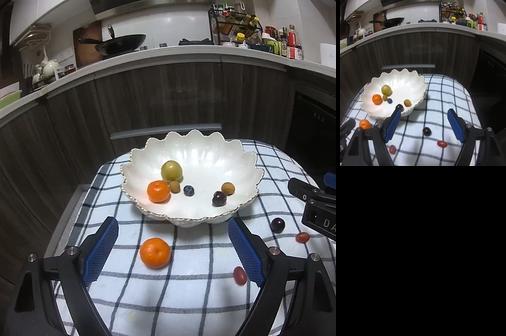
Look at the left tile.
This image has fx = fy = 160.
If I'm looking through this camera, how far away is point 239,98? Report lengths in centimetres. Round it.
It's about 65 centimetres away.
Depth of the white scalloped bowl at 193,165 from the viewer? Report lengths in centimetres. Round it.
Depth: 40 centimetres.
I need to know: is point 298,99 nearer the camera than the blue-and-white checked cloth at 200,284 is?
No
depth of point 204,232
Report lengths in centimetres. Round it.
About 25 centimetres from the camera.
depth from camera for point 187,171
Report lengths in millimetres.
The camera is 384 millimetres from point 187,171.
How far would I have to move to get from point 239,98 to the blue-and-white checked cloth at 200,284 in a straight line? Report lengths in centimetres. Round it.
Somewhere around 75 centimetres.
